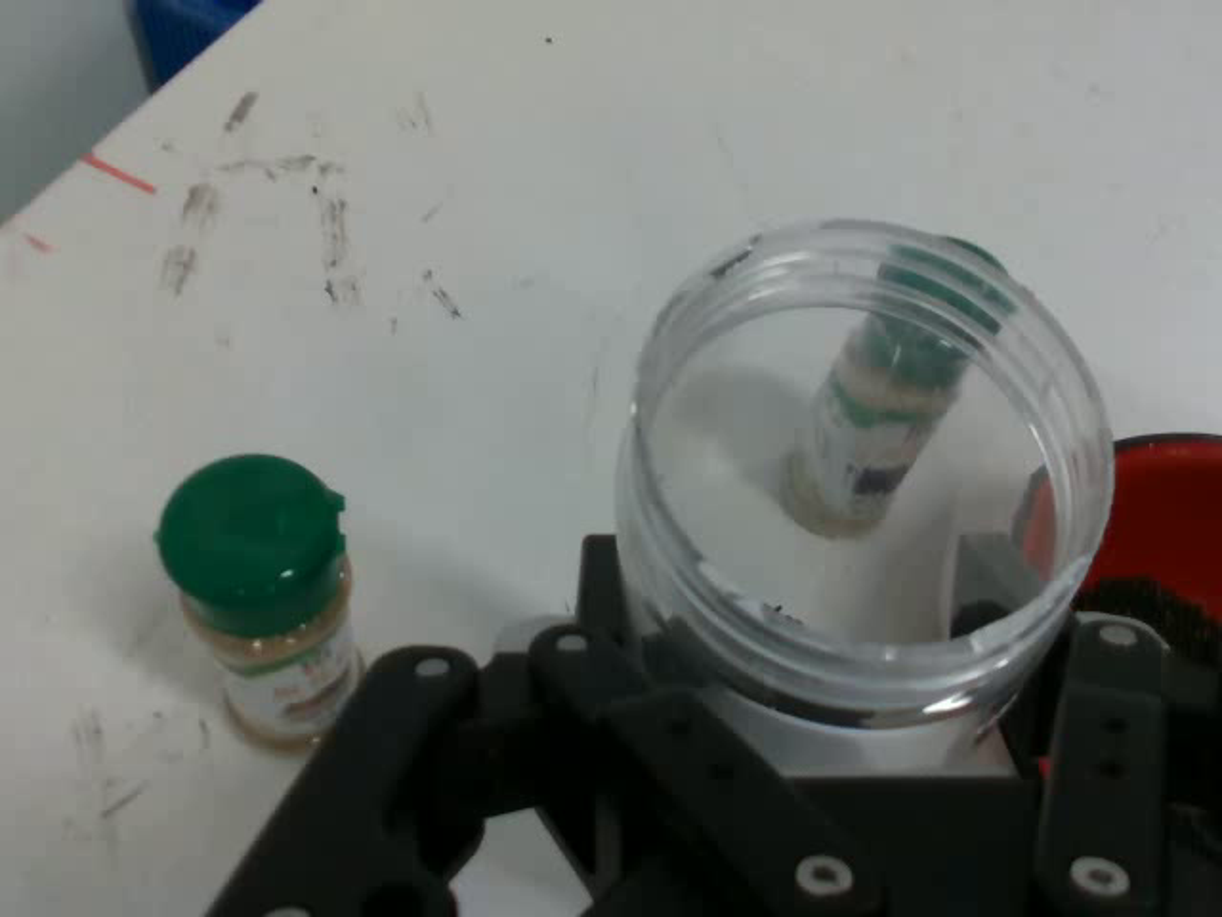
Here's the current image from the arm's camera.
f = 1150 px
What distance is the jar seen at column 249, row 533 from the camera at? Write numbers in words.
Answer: Ten inches.
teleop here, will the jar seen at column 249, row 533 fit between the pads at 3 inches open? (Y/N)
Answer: Y.
